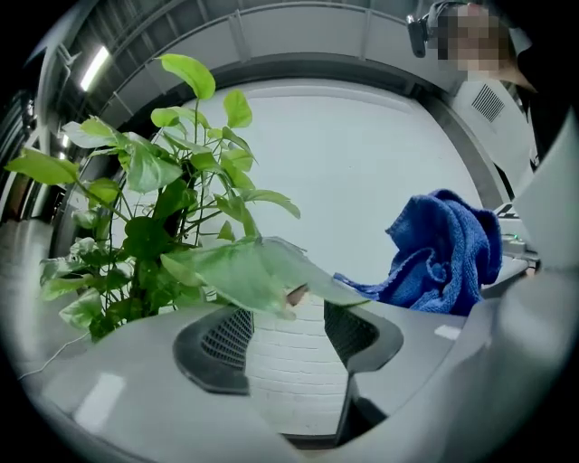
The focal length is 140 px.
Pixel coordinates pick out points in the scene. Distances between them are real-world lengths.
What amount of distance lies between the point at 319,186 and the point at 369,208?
10.69 inches

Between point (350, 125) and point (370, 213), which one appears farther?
point (350, 125)

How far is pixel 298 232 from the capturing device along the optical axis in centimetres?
60.0

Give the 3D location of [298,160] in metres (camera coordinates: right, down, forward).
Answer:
(0.059, -0.391, 0.723)

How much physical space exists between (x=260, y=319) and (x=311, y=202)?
1.902ft

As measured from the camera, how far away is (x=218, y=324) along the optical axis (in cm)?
6.3

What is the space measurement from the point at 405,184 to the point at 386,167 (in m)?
0.15

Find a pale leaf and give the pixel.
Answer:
[240, 270]

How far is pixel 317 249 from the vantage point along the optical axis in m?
0.57

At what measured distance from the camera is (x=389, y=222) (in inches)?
22.93

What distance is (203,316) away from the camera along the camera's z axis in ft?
0.21

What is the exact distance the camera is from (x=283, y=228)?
2.006 feet

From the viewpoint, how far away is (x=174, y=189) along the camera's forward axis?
0.787 ft

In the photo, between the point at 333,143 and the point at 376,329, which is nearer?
the point at 376,329

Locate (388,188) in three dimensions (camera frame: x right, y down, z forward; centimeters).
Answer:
(55.1, -22.4, 63.5)

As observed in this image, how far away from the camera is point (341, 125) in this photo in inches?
32.07

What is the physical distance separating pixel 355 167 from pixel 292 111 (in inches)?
28.78

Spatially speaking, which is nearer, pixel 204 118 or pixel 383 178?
pixel 204 118
